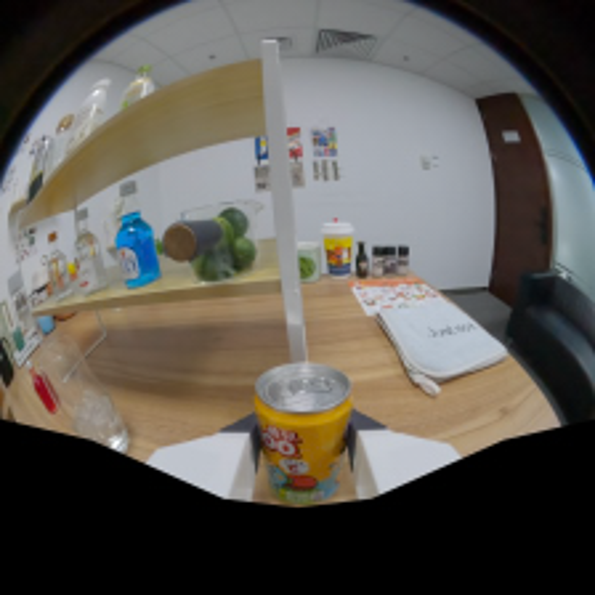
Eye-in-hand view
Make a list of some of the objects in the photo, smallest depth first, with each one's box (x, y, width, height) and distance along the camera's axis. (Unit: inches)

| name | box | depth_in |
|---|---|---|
| green lime | [215, 218, 21, 32] | 5.9 |
| green lime | [220, 207, 30, 29] | 6.0 |
| green lime | [191, 250, 45, 32] | 6.0 |
| clear glass bowl | [181, 199, 82, 85] | 6.2 |
| green lime | [234, 236, 24, 35] | 6.4 |
| blue liquid bottle | [114, 181, 48, 109] | 6.4 |
| wooden shelf | [32, 239, 250, 77] | 6.5 |
| white fabric pouch | [377, 298, 130, 98] | 11.2 |
| green lime | [300, 255, 16, 24] | 23.2 |
| spice jar | [372, 247, 13, 29] | 23.3 |
| spice jar | [385, 247, 13, 29] | 23.6 |
| spice jar | [396, 247, 13, 29] | 23.7 |
| small dark bottle | [356, 242, 13, 37] | 23.8 |

